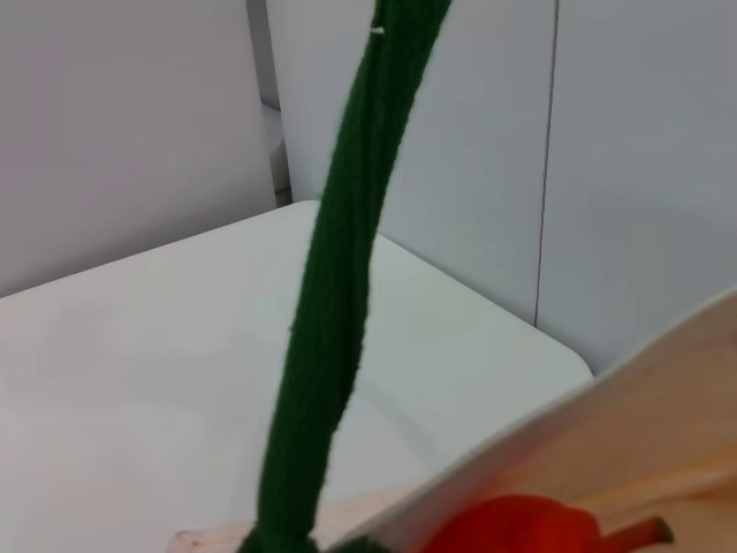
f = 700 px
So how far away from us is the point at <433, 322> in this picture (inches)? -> 21.3 inches
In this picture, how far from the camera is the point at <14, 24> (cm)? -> 57.1 centimeters
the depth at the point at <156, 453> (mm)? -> 434 millimeters
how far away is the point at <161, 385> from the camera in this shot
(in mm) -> 492 millimeters
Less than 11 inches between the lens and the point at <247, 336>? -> Nope
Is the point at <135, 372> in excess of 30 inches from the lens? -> Nope
